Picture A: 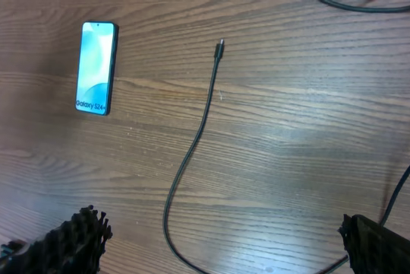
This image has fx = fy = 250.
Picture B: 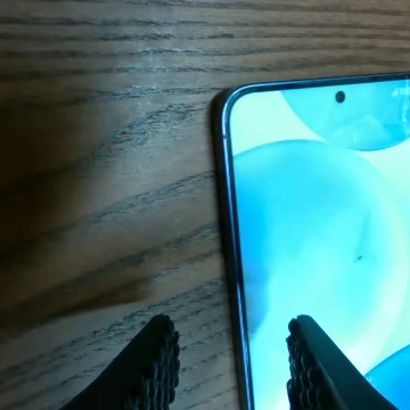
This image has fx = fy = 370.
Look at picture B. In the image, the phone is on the right.
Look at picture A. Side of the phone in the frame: left.
